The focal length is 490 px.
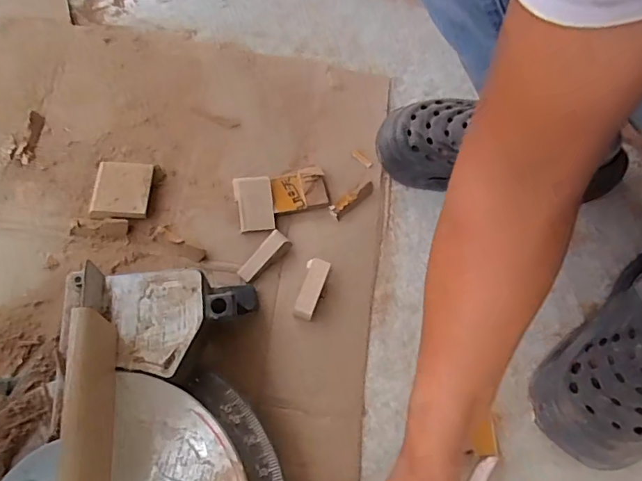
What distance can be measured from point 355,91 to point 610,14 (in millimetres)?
471

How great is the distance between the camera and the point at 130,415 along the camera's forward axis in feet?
1.338

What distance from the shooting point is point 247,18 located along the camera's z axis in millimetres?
703

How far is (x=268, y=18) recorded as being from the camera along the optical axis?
2.313 feet

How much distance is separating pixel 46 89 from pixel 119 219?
0.712ft

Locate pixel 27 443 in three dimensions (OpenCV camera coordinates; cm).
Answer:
(-24.2, 16.8, 38.7)

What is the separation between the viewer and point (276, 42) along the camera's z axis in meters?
0.693

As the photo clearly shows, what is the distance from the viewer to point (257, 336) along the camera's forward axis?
0.518m

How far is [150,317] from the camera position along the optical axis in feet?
1.460

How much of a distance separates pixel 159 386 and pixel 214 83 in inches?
15.91

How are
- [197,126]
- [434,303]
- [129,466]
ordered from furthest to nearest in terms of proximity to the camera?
[197,126], [129,466], [434,303]

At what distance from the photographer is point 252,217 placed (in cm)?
57.3

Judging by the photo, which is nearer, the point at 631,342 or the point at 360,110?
the point at 631,342

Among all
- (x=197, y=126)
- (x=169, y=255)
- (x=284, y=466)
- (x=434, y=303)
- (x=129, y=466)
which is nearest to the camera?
(x=434, y=303)

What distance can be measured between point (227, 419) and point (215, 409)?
1.4 cm

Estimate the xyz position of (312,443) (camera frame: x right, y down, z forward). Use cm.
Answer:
(-0.9, 20.2, 48.9)

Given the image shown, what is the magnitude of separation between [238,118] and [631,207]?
518mm

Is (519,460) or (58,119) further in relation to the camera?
(58,119)

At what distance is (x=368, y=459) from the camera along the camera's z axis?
49.2cm

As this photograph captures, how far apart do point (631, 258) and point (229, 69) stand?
0.560 meters

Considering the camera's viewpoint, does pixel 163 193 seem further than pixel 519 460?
Yes

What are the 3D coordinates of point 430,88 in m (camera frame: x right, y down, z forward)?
(0.153, -0.215, 0.704)

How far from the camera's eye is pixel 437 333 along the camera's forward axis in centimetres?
36.0
